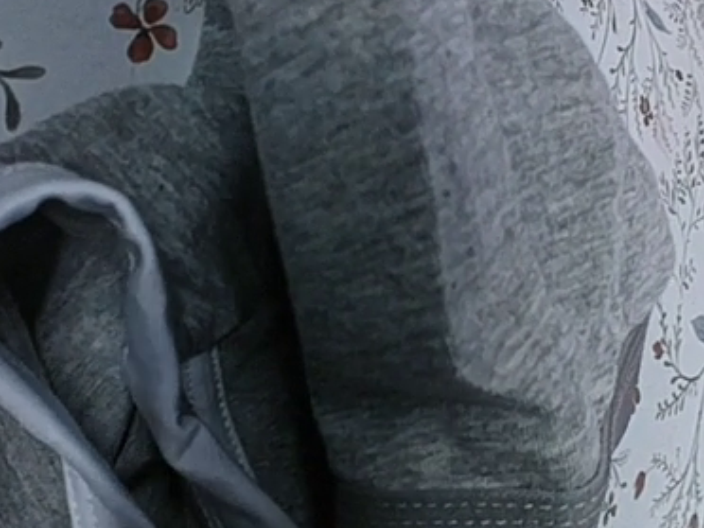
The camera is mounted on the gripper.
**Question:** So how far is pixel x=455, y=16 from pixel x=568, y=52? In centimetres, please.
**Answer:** approximately 2.7 centimetres

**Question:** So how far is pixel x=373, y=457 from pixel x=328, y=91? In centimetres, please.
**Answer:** approximately 5.2 centimetres

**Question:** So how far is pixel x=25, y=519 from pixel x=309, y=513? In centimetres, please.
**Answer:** approximately 5.1 centimetres

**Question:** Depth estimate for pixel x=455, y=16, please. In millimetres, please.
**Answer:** approximately 66 millimetres

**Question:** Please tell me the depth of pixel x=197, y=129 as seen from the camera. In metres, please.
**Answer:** approximately 0.108 metres

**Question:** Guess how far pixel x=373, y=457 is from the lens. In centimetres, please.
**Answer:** approximately 9.0 centimetres

